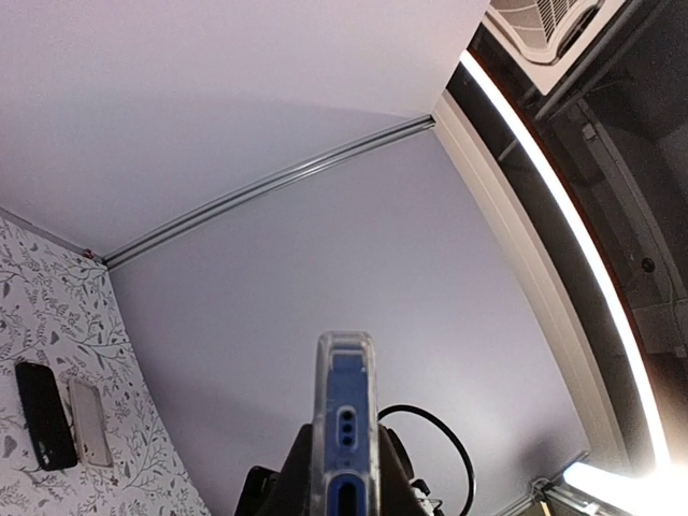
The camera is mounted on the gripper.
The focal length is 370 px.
the spot at (413, 125) distance to camera ... 0.95 m
the spot at (634, 94) distance to camera ... 1.78 m
the spot at (590, 208) distance to camera ... 2.31 m
the spot at (452, 112) distance to camera ... 2.63 m
